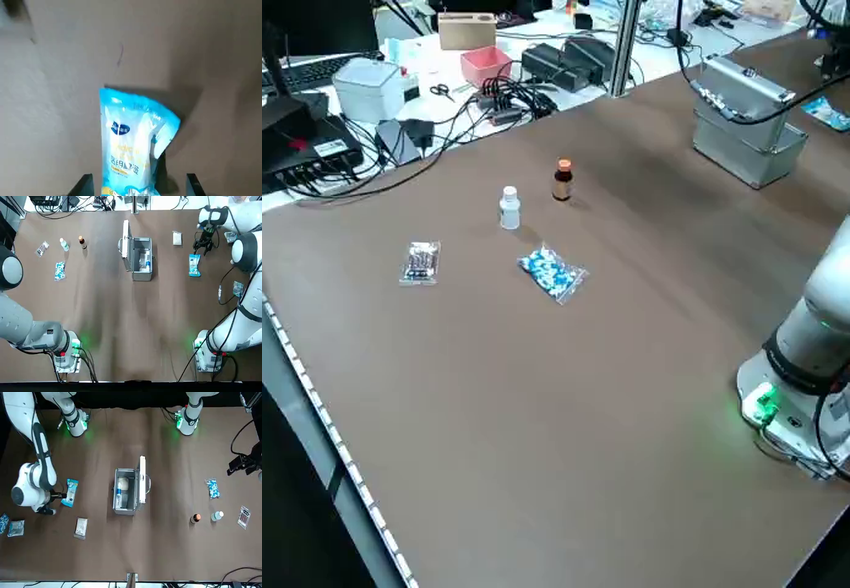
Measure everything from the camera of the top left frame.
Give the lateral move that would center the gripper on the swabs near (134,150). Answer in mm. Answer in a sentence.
The TCP must translate sideways to align with the swabs near (134,150), by 11 millimeters left.
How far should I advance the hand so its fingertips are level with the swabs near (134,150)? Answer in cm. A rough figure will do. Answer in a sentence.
In the gripper's forward direction, the gap from the tips to the swabs near (134,150) measures 6 centimeters.
